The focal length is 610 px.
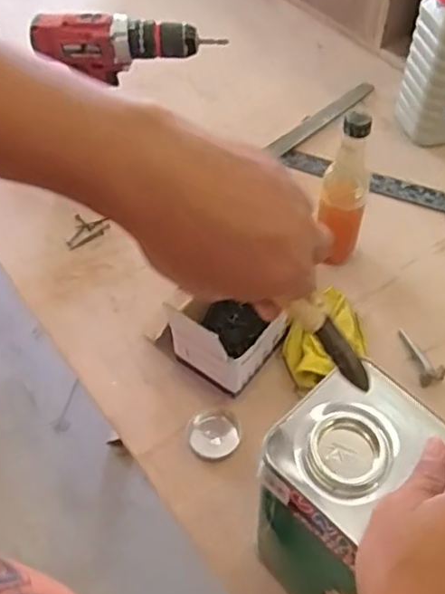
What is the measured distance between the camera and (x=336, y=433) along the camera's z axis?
0.41m

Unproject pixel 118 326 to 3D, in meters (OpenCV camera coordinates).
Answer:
(-0.117, 0.033, 0.720)

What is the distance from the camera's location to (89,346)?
27.56 inches

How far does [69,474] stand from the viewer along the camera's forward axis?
141.9 centimetres

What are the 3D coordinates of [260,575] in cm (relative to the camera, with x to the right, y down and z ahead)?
(3.5, 24.7, 55.9)

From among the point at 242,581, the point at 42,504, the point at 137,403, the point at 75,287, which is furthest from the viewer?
the point at 42,504

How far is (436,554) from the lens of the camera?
1.009 feet

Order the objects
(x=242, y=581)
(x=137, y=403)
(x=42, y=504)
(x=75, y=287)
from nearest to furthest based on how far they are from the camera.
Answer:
(x=242, y=581)
(x=137, y=403)
(x=75, y=287)
(x=42, y=504)

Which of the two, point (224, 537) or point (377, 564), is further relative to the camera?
point (224, 537)

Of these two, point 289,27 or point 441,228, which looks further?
point 289,27

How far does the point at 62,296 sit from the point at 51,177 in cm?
50.3

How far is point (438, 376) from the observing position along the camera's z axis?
656mm

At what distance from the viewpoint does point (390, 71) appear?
104.4 centimetres

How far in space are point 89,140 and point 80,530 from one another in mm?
1301

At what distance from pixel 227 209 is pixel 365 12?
0.93 m

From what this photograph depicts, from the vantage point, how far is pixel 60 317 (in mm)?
732

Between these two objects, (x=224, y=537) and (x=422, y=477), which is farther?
(x=224, y=537)

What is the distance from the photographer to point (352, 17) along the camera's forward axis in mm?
1069

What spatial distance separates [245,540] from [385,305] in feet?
1.06

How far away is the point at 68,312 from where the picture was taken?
737 millimetres

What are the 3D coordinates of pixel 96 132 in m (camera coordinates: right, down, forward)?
(-0.050, -0.066, 0.251)

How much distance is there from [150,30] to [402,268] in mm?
427

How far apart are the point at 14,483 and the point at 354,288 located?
3.236 feet
